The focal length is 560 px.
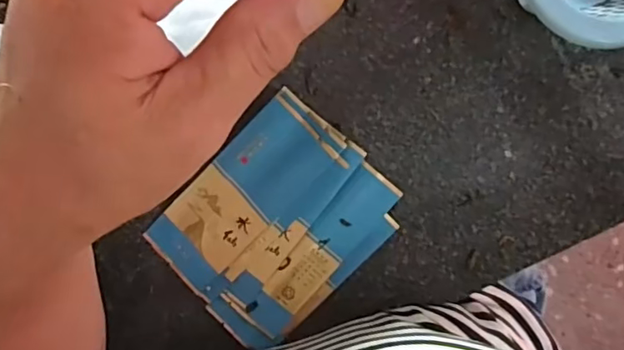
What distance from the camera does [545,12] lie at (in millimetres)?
303

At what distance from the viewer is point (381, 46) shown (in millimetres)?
373

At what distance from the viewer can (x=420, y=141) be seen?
37.8 cm

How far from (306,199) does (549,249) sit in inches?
6.92

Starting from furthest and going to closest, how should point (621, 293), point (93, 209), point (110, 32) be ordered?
point (621, 293) → point (93, 209) → point (110, 32)

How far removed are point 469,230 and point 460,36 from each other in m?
0.132

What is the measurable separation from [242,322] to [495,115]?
0.221 meters

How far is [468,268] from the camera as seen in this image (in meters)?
0.387

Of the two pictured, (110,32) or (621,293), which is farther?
(621,293)

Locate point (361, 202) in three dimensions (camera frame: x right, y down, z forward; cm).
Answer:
(3.2, 1.8, 36.5)

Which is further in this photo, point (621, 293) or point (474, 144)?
point (621, 293)

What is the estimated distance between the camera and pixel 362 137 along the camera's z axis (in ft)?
1.232

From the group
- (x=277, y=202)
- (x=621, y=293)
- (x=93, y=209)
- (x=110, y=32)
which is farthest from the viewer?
(x=621, y=293)

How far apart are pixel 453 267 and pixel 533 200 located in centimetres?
7.2

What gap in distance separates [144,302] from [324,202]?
137mm

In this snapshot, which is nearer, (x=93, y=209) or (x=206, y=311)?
(x=93, y=209)

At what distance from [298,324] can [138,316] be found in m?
0.106

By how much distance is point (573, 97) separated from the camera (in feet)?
1.261

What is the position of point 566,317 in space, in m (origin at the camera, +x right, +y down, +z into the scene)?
(0.544, 0.304, 1.195)

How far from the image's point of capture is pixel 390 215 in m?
0.371

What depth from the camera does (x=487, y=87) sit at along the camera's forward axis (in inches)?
15.01

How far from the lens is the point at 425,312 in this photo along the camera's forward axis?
361mm

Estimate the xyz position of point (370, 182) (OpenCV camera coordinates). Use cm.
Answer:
(3.8, 0.5, 36.1)
